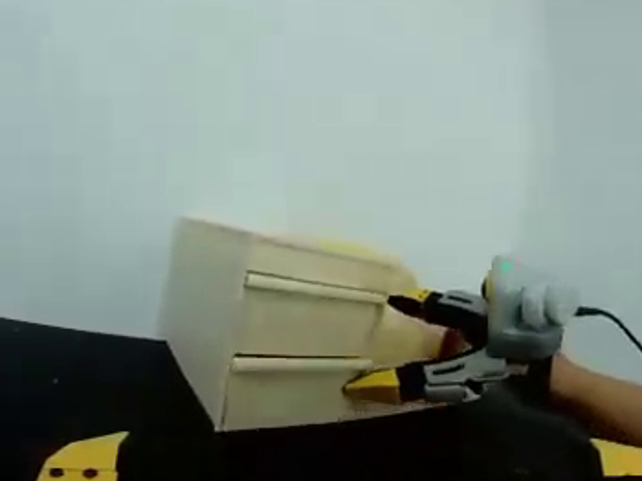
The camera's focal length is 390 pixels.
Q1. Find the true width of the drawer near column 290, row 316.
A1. About 56mm.

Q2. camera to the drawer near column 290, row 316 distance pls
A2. About 279mm.

